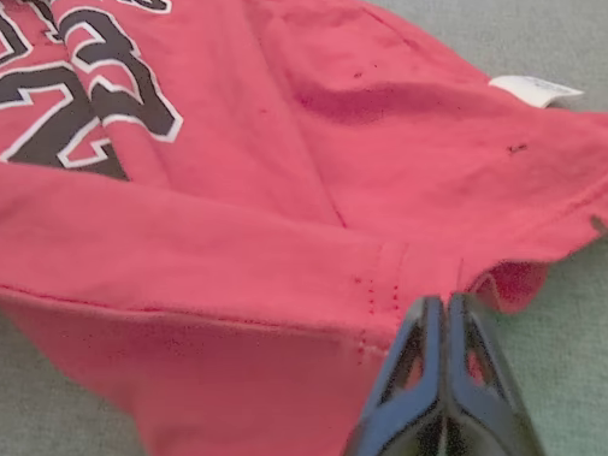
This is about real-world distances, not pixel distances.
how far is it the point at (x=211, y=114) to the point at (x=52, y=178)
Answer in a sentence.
In the real scene, the point at (x=211, y=114) and the point at (x=52, y=178) are separated by 5.9 centimeters, point to point.
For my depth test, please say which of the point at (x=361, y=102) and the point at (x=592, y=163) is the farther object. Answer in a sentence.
When the point at (x=361, y=102) and the point at (x=592, y=163) are compared by camera distance, the farther is the point at (x=361, y=102).
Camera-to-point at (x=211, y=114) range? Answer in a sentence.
The depth of the point at (x=211, y=114) is 21.1 centimeters.
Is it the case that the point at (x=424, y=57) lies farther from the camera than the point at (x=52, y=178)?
Yes
